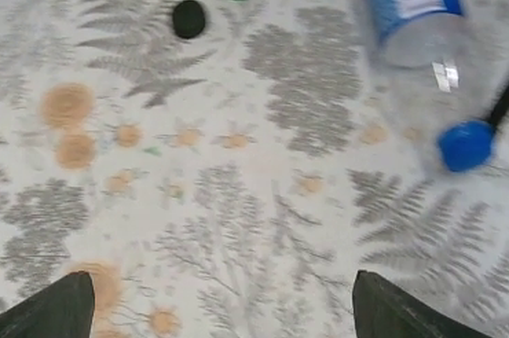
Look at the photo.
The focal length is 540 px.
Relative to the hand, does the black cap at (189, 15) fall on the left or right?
left
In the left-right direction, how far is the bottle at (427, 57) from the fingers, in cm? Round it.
right: 14 centimeters
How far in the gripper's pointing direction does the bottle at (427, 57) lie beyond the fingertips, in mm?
235 millimeters
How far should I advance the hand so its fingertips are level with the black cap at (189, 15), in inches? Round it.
12 inches
